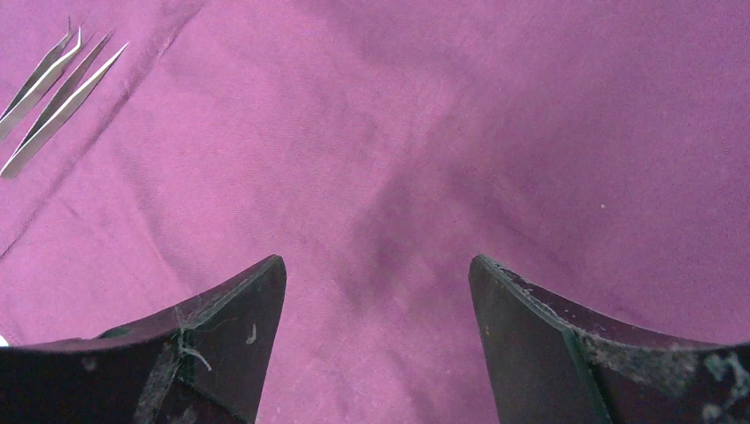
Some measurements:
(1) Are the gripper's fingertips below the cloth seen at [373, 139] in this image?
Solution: yes
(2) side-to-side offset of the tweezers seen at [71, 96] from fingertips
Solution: left by 21.5 centimetres
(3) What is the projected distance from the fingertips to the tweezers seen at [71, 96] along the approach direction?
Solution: 15.3 centimetres
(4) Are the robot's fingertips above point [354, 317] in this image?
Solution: yes
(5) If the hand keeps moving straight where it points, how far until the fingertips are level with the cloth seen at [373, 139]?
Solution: 9.9 centimetres
